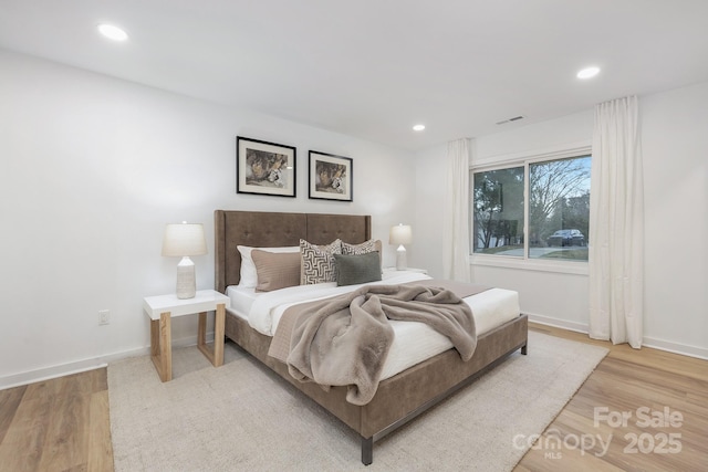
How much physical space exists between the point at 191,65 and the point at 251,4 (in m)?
0.95

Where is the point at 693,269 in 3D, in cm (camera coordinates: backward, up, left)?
(-291, -31, -316)

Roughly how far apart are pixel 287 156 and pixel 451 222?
2555 millimetres

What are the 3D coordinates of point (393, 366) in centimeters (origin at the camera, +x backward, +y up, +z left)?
(-168, -70, -21)

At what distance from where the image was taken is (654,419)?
194 cm

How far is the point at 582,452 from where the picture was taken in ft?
5.43

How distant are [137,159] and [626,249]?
478cm

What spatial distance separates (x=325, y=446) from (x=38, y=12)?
10.0 feet

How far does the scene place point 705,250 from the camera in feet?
9.36

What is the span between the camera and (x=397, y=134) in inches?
171

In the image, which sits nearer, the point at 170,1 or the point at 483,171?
the point at 170,1

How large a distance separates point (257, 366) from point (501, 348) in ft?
6.64

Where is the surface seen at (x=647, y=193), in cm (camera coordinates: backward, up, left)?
(-312, 42, -293)

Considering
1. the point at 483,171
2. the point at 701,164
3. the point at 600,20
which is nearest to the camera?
the point at 600,20

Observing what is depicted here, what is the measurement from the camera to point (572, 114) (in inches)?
141

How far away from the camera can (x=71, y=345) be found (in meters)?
2.54

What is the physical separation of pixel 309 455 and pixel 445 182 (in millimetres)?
4116

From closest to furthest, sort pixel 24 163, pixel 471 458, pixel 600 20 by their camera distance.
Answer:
1. pixel 471 458
2. pixel 600 20
3. pixel 24 163

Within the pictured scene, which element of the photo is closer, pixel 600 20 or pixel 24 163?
pixel 600 20

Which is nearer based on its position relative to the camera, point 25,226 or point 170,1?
point 170,1

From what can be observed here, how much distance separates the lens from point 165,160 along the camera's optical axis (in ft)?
9.65

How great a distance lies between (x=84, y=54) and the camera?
2344mm

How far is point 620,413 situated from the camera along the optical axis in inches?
78.5
